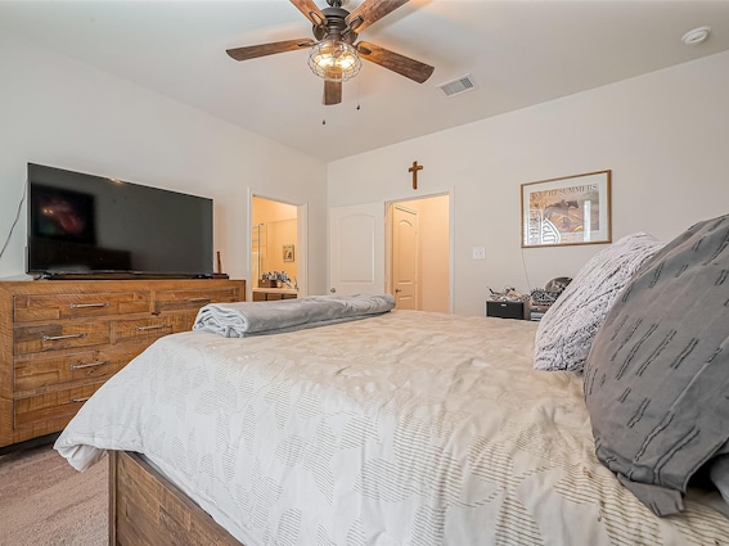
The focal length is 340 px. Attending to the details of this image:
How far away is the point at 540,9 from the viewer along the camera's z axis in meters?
2.01

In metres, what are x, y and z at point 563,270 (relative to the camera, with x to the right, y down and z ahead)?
(1.77, -0.02, 3.02)

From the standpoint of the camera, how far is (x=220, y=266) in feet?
11.1

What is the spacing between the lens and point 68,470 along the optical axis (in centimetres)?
184

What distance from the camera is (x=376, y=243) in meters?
4.25

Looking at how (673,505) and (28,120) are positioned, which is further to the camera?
(28,120)

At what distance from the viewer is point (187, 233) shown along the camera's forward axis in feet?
9.69

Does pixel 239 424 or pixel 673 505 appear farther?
pixel 239 424

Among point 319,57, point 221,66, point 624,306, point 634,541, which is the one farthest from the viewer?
point 221,66

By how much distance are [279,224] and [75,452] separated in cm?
496

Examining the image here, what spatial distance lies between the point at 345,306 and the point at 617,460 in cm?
136

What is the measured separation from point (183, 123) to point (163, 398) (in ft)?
9.82

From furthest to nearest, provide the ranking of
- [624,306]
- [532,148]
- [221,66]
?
[532,148] > [221,66] > [624,306]

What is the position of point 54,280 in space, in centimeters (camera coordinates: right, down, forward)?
(-194, 5, 210)

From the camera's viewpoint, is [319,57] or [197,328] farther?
[319,57]

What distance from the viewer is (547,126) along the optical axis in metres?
3.13

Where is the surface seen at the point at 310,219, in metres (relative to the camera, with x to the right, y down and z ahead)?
(-0.72, -0.72, 4.50)

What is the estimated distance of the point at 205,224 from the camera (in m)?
3.09

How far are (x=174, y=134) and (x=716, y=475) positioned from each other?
377 centimetres

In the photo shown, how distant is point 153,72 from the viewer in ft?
8.75

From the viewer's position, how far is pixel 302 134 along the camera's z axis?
12.4 ft

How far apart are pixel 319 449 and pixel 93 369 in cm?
225

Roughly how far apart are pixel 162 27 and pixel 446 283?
14.0 feet
